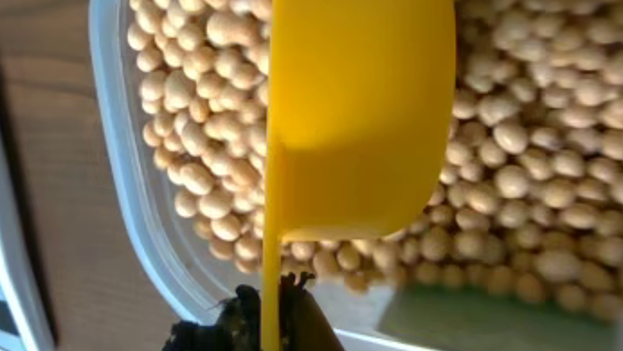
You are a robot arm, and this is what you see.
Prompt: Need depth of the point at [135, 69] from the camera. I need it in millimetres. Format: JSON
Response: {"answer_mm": 140}

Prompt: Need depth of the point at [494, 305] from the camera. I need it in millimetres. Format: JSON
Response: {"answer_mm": 136}

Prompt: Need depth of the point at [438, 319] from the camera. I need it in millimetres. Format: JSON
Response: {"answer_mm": 139}

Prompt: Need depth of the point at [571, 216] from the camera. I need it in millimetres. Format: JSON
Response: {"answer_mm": 125}

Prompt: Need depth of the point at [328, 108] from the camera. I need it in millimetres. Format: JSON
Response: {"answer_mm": 96}

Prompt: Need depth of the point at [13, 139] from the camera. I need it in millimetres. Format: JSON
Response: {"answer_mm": 278}

